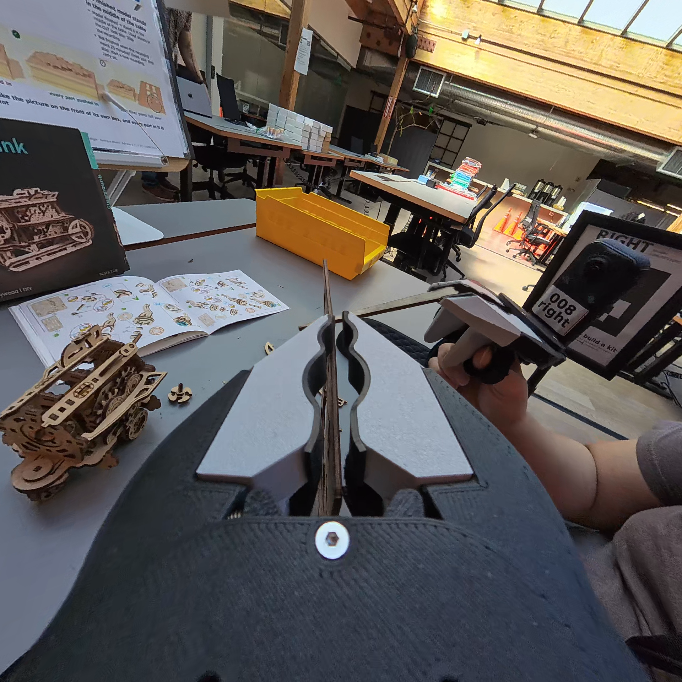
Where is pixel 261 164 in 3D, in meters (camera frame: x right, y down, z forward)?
(-0.836, -1.869, 3.026)

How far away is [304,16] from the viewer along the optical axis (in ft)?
11.726

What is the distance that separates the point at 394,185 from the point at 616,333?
1504 millimetres

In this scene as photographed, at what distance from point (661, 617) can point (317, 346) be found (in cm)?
38.2

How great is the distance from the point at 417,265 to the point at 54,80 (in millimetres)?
2180

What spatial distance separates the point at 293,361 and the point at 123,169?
0.527 metres

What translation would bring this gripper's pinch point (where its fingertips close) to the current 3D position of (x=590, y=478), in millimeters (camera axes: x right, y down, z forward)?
(302, 181, 194)

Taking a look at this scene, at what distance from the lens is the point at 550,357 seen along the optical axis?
210 mm

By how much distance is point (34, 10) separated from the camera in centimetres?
32.2

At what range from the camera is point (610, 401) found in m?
2.198

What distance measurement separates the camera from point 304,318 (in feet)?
1.589

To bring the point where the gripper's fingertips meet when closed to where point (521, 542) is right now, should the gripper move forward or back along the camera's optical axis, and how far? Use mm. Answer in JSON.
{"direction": "back", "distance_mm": 100}

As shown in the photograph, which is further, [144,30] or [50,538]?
[144,30]

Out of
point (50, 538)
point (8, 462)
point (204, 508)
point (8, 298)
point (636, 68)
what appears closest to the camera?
point (204, 508)

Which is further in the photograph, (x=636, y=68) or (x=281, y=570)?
(x=636, y=68)

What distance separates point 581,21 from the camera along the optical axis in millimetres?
4688

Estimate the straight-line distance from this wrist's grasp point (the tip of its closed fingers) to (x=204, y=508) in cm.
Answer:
10.9

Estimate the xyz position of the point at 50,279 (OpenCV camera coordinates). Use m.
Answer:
(-0.348, -0.074, 0.343)

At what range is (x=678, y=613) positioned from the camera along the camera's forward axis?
0.753ft

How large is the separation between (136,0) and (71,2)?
96 millimetres

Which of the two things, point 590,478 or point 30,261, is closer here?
point 30,261

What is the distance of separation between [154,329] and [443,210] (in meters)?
1.677

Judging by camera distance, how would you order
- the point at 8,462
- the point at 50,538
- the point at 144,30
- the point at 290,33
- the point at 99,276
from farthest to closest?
the point at 290,33 → the point at 144,30 → the point at 99,276 → the point at 8,462 → the point at 50,538

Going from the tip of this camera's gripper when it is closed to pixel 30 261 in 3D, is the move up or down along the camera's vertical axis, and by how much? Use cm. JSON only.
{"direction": "up", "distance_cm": 7.5}

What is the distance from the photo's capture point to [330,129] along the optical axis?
10.749 feet

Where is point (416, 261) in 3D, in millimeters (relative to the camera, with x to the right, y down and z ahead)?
(598, -623, 2256)

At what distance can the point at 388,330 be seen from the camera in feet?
1.648
